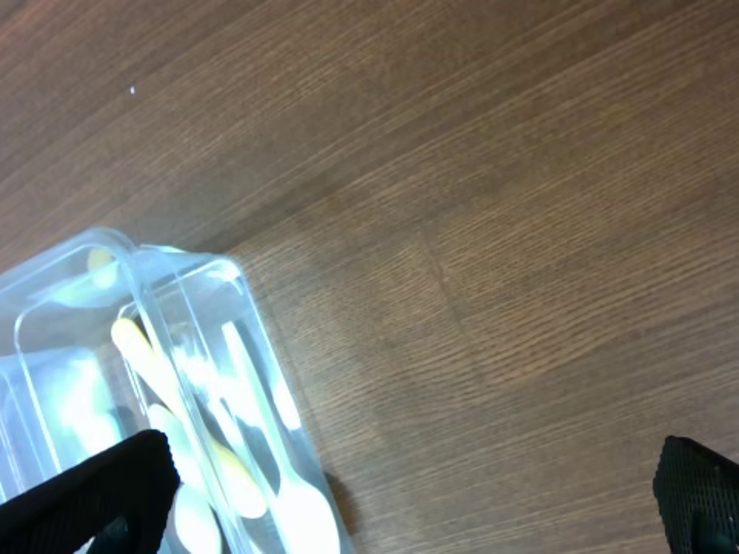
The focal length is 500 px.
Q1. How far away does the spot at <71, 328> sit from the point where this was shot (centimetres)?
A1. Approximately 35.2 cm

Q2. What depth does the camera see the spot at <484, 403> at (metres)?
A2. Approximately 0.276 m

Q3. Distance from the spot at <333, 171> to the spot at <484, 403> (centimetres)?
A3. Approximately 16.1 cm

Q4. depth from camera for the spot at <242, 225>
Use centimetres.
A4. Approximately 32.3 cm

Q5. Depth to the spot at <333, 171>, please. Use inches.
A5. Approximately 11.9 in

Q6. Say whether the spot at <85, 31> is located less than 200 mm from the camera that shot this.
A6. No

